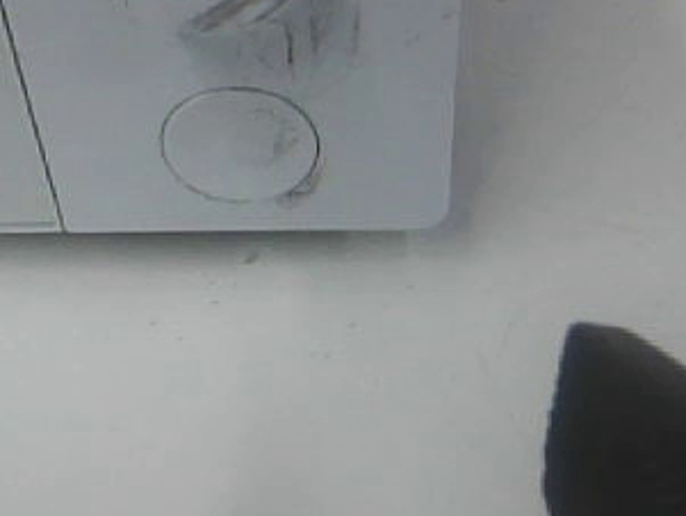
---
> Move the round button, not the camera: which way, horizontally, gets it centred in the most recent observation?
Right.
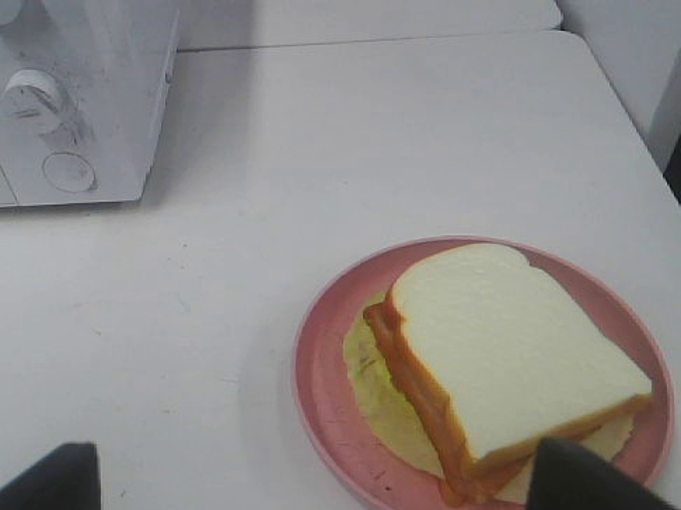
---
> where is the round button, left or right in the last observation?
Left.
